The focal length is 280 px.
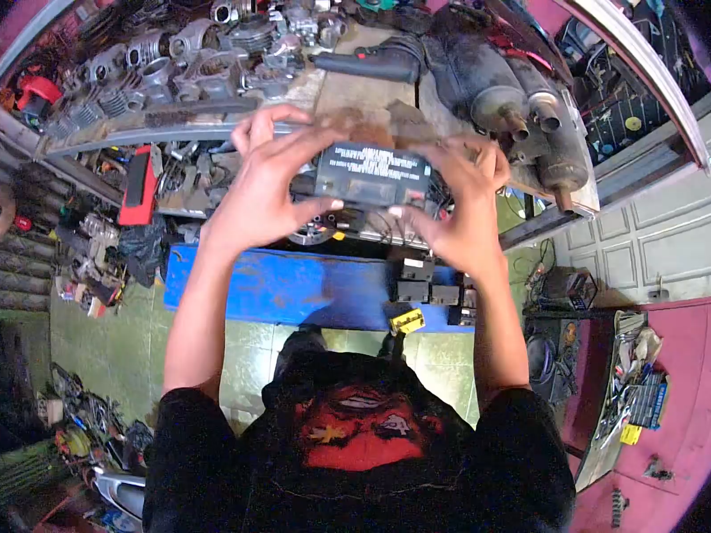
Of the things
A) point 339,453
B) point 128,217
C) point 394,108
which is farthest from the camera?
point 128,217

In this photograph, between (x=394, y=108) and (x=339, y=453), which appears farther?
(x=394, y=108)

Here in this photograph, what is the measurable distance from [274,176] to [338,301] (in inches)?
30.36

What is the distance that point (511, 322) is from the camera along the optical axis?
0.991 feet

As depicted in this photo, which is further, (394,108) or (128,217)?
(128,217)

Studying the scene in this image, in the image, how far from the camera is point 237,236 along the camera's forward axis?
24.6 centimetres

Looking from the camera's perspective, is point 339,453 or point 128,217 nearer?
point 339,453

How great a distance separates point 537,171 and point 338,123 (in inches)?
15.69

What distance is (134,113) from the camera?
0.352m

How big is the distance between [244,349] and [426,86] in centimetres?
141.3

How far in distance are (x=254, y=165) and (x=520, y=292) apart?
6.133ft

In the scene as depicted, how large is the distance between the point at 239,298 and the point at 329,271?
339 millimetres

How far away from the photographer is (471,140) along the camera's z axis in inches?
9.88

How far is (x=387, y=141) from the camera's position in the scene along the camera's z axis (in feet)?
1.364

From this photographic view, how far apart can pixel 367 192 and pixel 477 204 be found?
0.110 m

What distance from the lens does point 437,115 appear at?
17.54 inches

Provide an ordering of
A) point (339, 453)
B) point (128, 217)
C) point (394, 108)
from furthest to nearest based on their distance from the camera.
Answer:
point (128, 217) → point (394, 108) → point (339, 453)

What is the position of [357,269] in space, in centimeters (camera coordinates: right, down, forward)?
(0.8, 1.2, 99.4)

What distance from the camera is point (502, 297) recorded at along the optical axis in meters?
0.284

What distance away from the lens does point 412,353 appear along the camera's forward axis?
4.899 feet

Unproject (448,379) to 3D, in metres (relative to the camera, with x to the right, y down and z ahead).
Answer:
(0.549, 0.654, 1.437)

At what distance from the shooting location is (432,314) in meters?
0.952

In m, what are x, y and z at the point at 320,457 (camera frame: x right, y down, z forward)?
(-0.037, 0.216, 0.254)
